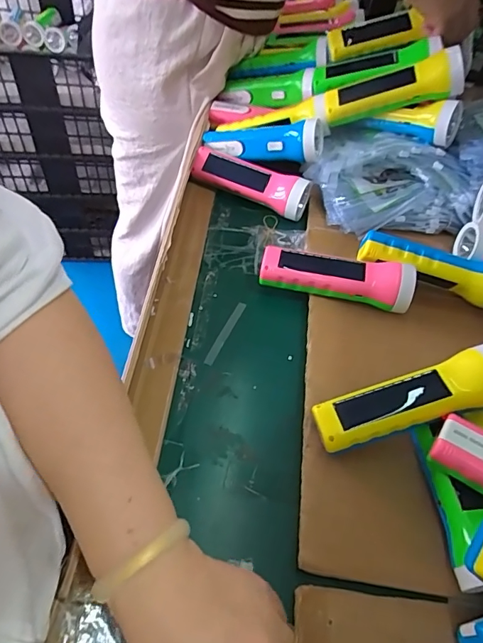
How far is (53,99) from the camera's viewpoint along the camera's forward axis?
1.033m

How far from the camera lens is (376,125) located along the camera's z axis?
578 mm

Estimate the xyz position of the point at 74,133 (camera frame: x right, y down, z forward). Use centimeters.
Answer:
(-40.4, -45.6, 108.9)

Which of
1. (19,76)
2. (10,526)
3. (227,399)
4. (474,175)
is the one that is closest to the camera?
(10,526)

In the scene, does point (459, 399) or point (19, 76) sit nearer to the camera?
point (459, 399)

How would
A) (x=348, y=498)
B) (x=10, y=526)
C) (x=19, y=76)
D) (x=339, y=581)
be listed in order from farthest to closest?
(x=19, y=76) → (x=348, y=498) → (x=339, y=581) → (x=10, y=526)

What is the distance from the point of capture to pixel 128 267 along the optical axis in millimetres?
1012

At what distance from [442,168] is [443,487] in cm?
37.9

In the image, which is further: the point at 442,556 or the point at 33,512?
the point at 442,556

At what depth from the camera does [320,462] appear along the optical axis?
1.278 feet

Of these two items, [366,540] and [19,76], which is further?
[19,76]

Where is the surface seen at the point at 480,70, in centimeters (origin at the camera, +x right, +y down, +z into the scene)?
(43.3, -45.5, 81.4)

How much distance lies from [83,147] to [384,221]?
0.855 metres

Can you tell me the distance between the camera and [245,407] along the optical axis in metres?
0.437

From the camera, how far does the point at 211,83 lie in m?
0.675

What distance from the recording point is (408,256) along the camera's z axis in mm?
489

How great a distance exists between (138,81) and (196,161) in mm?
198

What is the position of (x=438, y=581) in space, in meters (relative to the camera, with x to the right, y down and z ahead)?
(0.154, 0.203, 0.350)

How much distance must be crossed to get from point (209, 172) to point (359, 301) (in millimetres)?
267

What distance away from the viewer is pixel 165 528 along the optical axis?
27.0cm

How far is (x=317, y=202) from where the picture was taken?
0.575 m

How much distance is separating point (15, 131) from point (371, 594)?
1.206 m

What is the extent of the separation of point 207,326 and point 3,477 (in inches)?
10.05
